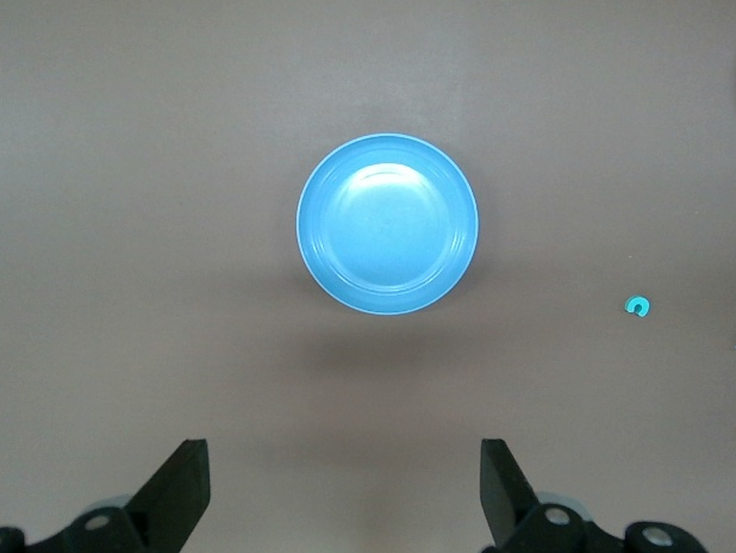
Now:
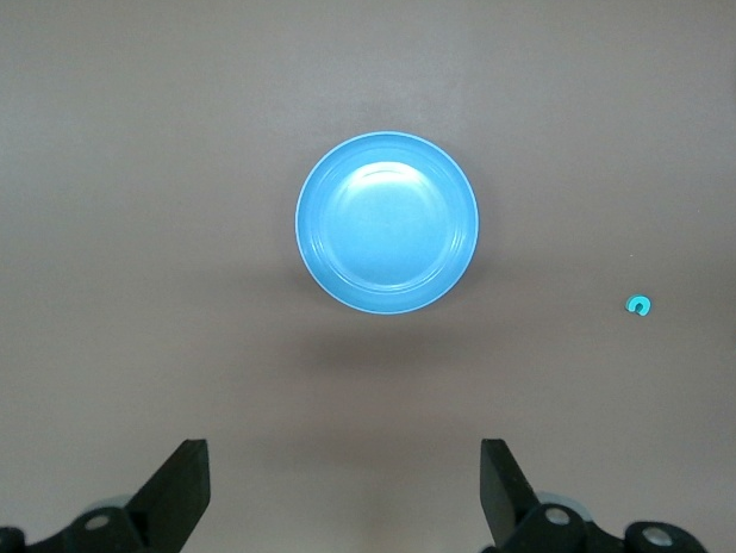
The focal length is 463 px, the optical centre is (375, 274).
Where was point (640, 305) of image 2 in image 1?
[639, 306]
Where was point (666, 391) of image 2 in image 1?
[665, 392]
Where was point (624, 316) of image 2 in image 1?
[623, 317]
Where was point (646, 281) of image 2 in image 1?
[645, 283]
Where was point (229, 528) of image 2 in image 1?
[229, 529]
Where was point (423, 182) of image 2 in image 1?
[423, 184]
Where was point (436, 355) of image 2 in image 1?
[436, 356]
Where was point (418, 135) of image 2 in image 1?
[419, 137]
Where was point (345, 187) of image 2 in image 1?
[346, 189]
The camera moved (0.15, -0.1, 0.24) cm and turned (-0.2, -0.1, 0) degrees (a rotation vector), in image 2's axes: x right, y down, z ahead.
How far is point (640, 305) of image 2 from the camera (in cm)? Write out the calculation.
Match in image 1: (639, 306)
Lens distortion: small
Without the rotation = (639, 306) rotated by (0.2, 0.1, 0) degrees = (640, 304)
Disparity in y = 304 − 305 = -1 px, too small to triangulate
Depth ≈ 53.5 cm
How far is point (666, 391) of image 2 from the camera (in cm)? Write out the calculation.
Match in image 1: (665, 392)
Lens distortion: small
Without the rotation = (665, 392) rotated by (0.2, 0.1, 0) degrees = (666, 390)
Disparity in y = 390 − 391 = -1 px, too small to triangulate
Depth ≈ 55.6 cm
